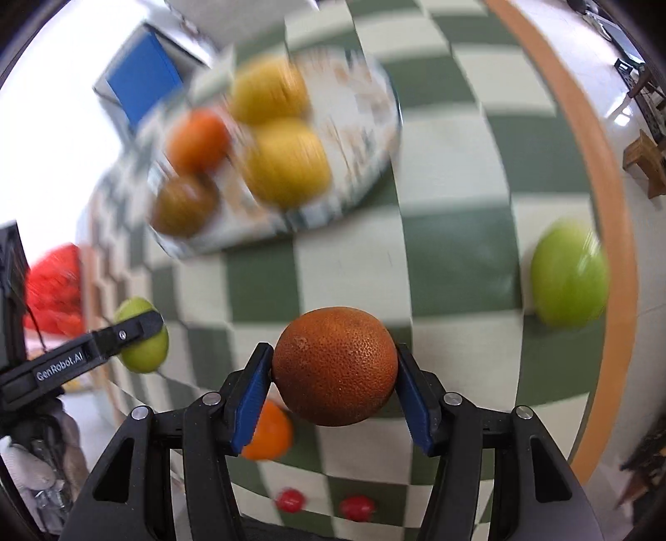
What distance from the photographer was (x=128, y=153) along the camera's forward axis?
1.070 feet

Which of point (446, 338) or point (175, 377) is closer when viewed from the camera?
point (446, 338)

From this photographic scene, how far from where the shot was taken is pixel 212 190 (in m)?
0.183

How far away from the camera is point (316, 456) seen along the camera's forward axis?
19.6 cm

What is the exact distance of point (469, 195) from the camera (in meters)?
0.145

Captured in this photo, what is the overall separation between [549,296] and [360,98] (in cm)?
18.7

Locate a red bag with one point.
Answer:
(53, 286)

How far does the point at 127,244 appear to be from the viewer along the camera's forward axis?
31.0 cm

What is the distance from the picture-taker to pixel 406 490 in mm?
165

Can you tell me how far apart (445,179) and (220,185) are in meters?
0.190

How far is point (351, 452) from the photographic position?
0.183 m

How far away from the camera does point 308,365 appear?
0.088 m

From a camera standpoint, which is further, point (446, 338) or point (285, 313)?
point (285, 313)

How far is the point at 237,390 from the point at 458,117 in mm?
211

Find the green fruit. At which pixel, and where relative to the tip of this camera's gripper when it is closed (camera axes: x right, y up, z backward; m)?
(145,356), offset (-0.123, -0.012, -0.002)

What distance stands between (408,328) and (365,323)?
0.079 meters

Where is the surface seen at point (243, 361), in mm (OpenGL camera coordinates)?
(-80, -73, -219)

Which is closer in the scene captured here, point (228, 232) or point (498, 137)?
point (498, 137)

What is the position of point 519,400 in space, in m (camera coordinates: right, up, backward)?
(0.137, -0.086, -0.133)
